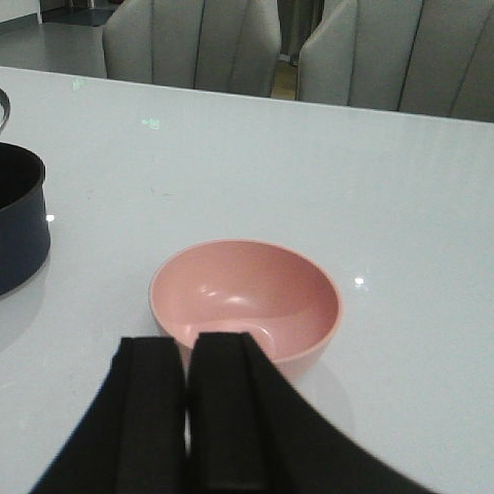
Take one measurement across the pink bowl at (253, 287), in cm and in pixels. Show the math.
Real span ≈ 13.1 cm
Edge pixels: (149, 293), (340, 318)
Span in pixels = √((340 - 149)² + (318 - 293)²) = 193 px
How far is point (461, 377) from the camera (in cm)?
36.4
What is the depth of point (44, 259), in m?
0.49
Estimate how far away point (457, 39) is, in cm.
107.5
